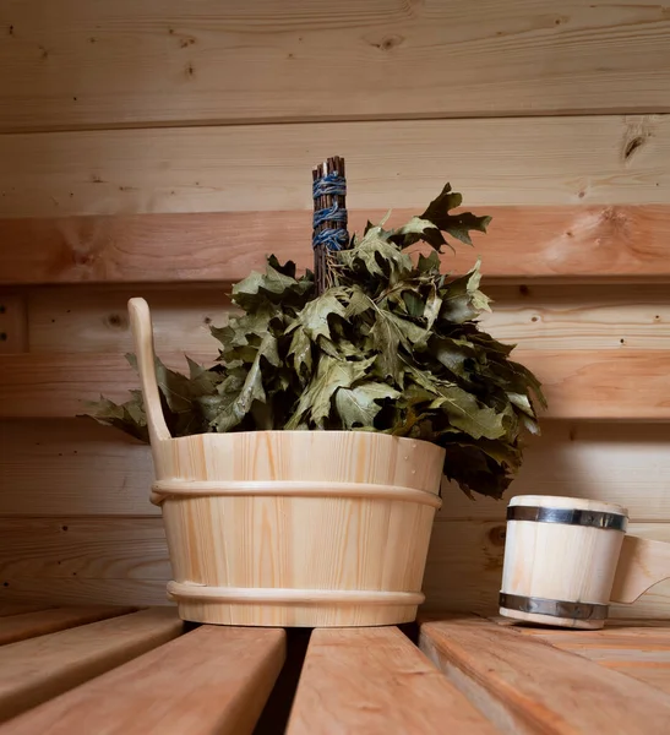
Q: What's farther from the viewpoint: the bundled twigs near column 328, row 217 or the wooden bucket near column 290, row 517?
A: The bundled twigs.
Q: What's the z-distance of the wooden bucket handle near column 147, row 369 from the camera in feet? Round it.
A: 5 ft.
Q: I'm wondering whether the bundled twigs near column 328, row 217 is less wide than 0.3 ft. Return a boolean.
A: True
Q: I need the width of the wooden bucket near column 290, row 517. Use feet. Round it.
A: 1 ft.
